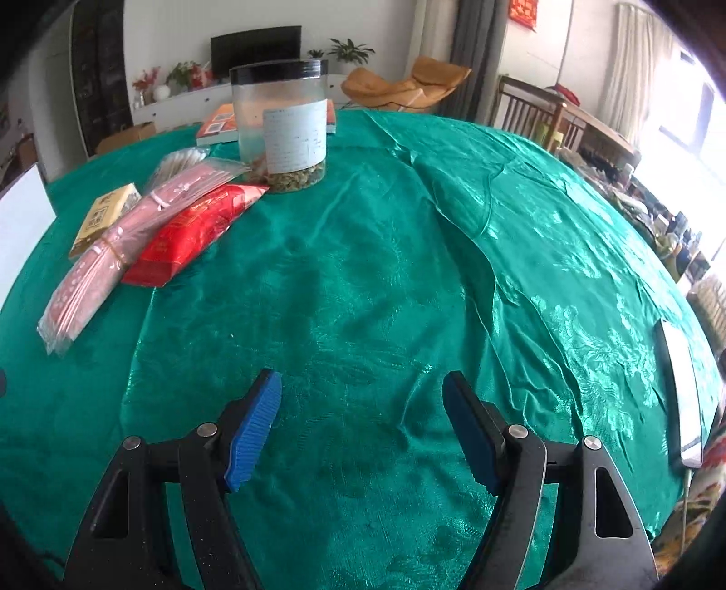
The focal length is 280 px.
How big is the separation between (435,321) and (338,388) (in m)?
0.065

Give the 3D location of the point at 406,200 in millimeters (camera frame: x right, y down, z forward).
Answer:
(41, -87, 232)

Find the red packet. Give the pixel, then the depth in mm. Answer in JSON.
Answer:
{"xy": [195, 231], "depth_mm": 150}

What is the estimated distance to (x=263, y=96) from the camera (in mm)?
161

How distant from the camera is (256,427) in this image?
7.8 cm

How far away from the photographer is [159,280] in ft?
0.407

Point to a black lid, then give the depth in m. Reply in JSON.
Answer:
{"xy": [279, 72], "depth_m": 0.148}

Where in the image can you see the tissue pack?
[106,215]

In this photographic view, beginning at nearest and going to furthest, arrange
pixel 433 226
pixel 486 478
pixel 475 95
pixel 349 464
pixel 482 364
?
pixel 486 478, pixel 349 464, pixel 482 364, pixel 433 226, pixel 475 95

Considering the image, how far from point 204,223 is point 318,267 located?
0.083 metres

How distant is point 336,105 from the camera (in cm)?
215.3

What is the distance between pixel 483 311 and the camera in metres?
0.155

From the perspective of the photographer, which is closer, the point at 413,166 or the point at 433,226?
the point at 433,226

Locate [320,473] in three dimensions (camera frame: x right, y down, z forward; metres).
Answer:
(-0.016, 0.070, 0.098)

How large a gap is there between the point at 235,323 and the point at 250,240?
0.070 meters

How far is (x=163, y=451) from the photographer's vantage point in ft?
0.190

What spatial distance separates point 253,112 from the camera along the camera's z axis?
170 mm

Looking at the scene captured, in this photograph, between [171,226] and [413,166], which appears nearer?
[171,226]

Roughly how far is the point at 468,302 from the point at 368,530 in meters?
0.135

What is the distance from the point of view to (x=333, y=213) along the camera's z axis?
0.692 ft
